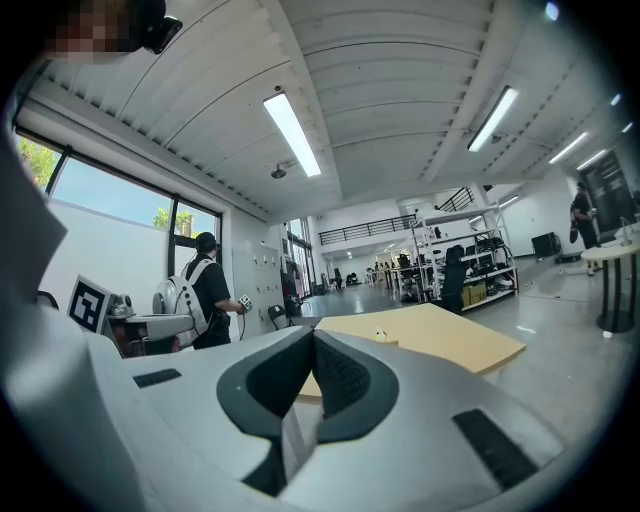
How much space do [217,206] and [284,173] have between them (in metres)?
1.46

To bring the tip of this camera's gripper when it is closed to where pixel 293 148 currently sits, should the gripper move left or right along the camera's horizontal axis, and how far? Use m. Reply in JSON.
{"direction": "left", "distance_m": 0.238}

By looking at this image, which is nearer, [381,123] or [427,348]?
[427,348]

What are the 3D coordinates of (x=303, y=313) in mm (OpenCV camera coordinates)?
(-308, 1367, 3491)

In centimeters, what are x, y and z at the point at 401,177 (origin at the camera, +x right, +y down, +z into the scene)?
(174.6, -162.4, 266.5)

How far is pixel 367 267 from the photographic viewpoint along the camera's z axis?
5.10 metres

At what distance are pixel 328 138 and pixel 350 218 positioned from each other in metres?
3.70

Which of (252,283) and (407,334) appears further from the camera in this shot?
(252,283)

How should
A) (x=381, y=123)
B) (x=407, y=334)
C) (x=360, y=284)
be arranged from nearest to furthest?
(x=407, y=334)
(x=381, y=123)
(x=360, y=284)

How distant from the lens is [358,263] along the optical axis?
5.20m

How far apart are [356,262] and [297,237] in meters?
2.22

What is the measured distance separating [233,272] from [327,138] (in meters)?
2.35

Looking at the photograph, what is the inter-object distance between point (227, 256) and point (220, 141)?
174.8 centimetres

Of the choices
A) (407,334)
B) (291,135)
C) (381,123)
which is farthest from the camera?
(381,123)

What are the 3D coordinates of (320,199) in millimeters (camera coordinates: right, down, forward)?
(89, -1241, 3171)

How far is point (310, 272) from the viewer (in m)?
4.95

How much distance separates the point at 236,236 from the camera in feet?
8.37

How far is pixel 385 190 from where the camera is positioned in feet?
9.59

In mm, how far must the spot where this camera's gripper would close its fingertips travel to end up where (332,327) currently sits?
1115

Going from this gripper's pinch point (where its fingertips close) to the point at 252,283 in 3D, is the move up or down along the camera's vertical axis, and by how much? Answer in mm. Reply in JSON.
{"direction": "down", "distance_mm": 357}

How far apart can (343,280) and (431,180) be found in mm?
3951

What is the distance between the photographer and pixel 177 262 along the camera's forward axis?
170.3cm

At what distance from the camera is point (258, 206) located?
10.388 ft

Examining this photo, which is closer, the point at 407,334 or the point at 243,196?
the point at 407,334

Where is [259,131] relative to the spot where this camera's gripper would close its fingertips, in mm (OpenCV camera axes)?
(-652, -1506, 1296)

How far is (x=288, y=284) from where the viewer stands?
364.5cm

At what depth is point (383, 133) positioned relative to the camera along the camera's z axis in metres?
1.61
